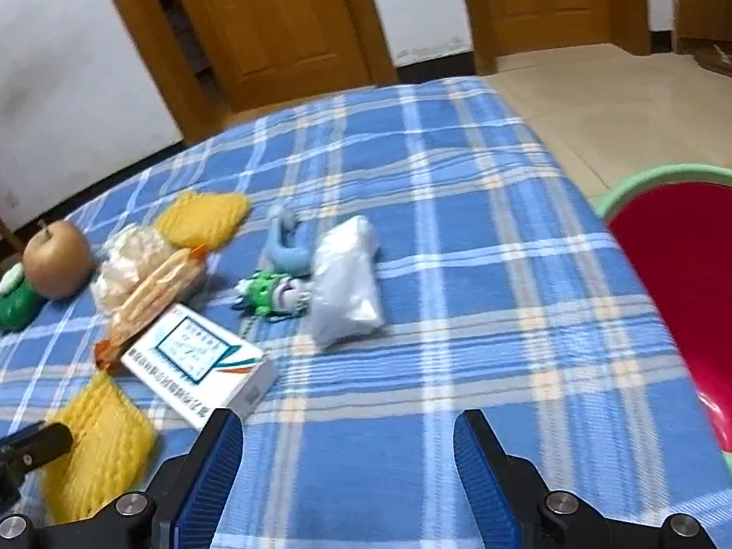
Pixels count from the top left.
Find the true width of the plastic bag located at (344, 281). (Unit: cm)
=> 3.2
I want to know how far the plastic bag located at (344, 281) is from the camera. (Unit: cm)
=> 21.1
